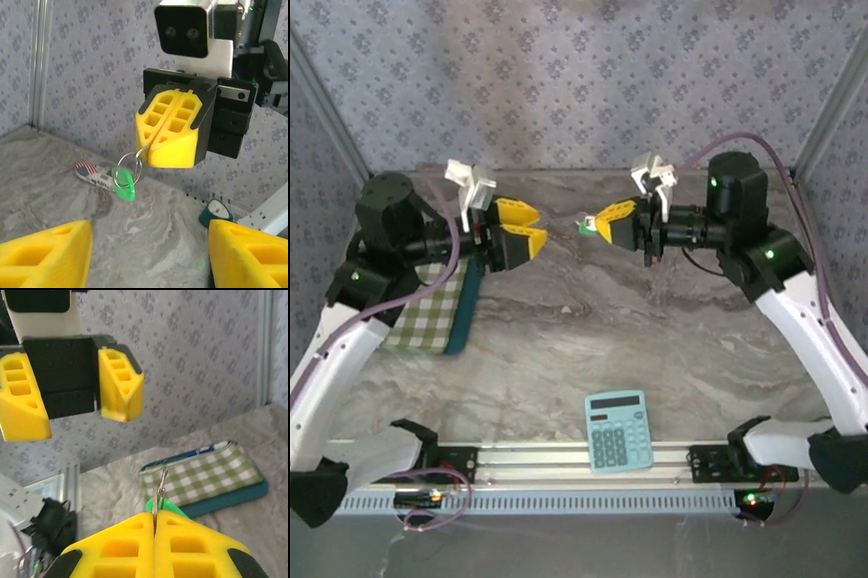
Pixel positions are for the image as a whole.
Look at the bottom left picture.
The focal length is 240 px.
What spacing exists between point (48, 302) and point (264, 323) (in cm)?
74.8

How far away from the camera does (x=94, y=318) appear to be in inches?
24.34

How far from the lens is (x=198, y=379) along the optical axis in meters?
0.780

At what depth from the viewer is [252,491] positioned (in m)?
0.555

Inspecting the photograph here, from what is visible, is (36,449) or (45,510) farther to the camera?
(36,449)

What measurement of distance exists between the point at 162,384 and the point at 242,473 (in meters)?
0.364

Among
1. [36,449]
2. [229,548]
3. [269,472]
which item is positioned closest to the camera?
[229,548]

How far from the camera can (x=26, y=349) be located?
177mm

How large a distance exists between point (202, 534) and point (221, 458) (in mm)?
631

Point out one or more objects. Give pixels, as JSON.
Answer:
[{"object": "ring", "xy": [161, 485]}, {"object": "green key", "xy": [149, 505]}]

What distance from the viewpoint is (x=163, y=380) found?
2.474ft

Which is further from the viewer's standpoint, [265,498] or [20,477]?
[20,477]

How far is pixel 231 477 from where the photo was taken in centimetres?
60.2

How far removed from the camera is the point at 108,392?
178mm

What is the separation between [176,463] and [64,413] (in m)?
0.526

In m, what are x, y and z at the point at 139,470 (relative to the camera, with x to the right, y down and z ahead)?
(-0.014, 0.113, 0.733)

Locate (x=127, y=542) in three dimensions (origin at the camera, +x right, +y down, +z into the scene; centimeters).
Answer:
(-0.5, 3.3, 7.2)

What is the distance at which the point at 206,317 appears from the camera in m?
0.681
